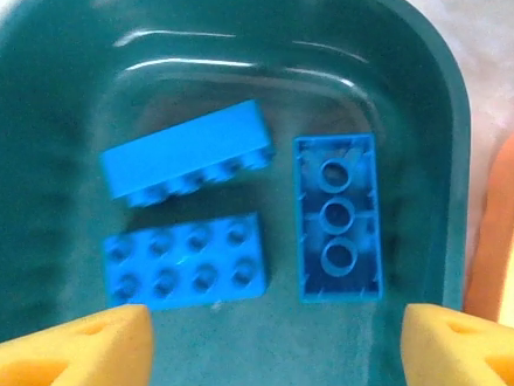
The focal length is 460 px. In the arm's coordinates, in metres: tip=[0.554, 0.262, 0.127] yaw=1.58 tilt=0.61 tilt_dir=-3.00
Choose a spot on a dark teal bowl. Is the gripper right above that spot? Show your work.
Dark teal bowl: pixel (412, 43)
Going straight down, the gripper lands at: (295, 278)
Error right in the image ≈ 0.041 m
Error up in the image ≈ 0.080 m
Image right, in the arm's axes = (cos(yaw), sin(yaw)) = (cos(1.58), sin(1.58)) = (-0.009, 1.000)
Image up, in the arm's axes = (-sin(yaw), cos(yaw)) = (-1.000, -0.009)
Move = error right × image right + error up × image up = 0.041 × (-0.009, 1.000) + 0.080 × (-1.000, -0.009) = (-0.080, 0.040) m
Goal = tip + move = (0.554, 0.262) + (-0.080, 0.040) = (0.474, 0.302) m
Distance to move = √((-0.080)² + 0.040²) = 0.089 m
Lined up (within 0.02 m)? 0.089 ≥ 0.02, so no
